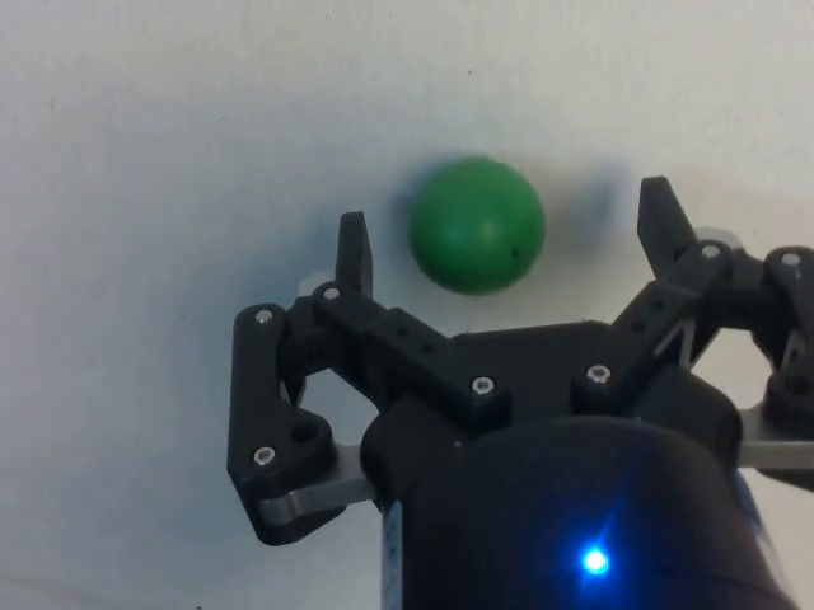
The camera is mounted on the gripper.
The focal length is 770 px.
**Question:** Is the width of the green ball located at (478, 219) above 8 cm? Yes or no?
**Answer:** No.

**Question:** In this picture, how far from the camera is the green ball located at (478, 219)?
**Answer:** Around 23.3 cm.

